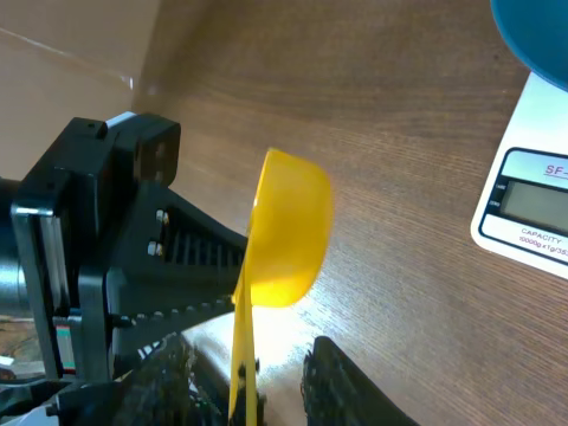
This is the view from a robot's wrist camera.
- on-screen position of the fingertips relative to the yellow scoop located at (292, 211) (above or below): below
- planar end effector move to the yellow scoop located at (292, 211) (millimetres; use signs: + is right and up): [15, 14]
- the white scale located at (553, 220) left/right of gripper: right
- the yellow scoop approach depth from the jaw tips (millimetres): 54
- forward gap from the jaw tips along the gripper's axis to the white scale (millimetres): 118
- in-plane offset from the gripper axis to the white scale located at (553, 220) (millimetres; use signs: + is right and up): [166, -20]
